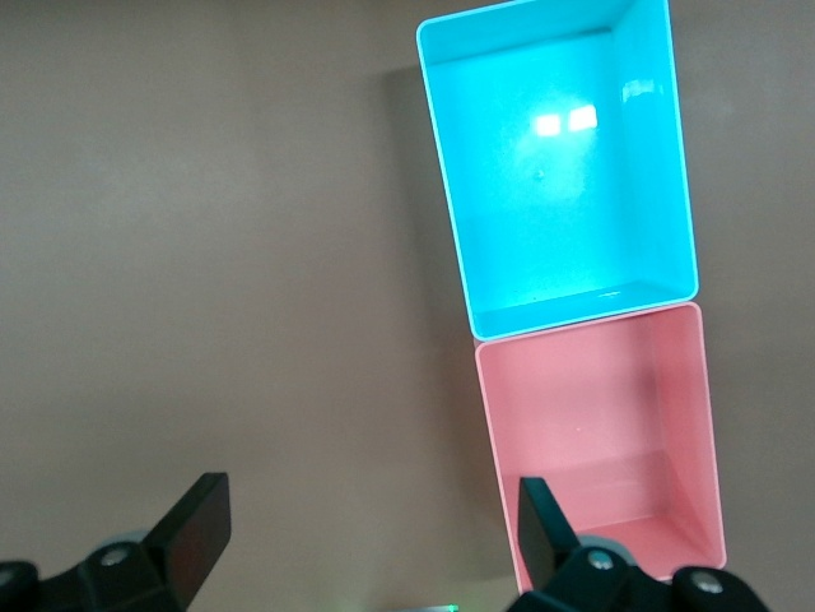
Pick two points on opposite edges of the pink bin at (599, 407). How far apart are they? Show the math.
Actual span ~ 25.7 cm
Opposite edges: (498, 472), (712, 434)
Span in pixels = sqrt((712 - 498)**2 + (472 - 434)**2) = 217 px
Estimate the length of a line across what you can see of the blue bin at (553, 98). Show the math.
Actual span ~ 25.1 cm
Opposite edges: (444, 181), (680, 136)
Span in pixels = sqrt((680 - 444)**2 + (181 - 136)**2) = 240 px
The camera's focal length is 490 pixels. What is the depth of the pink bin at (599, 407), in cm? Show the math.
Distance = focal length * actual span / span in pixels = 490 * 25.7 / 217 = 58.0 cm
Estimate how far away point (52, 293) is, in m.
0.61
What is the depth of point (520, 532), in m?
0.14
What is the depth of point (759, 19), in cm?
56.0
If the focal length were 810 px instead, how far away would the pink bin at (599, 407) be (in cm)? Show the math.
Distance = focal length * actual span / span in pixels = 810 * 25.7 / 217 = 95.9 cm
